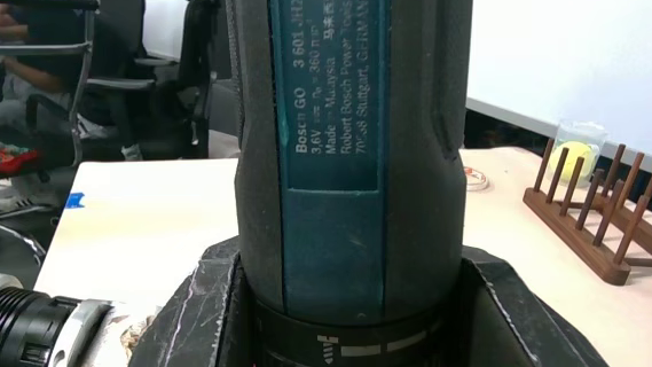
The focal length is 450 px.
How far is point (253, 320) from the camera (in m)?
0.078
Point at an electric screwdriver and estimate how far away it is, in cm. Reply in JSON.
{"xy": [351, 18], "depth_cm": 5.7}
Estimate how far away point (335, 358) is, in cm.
7.0
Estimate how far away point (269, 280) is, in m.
0.069
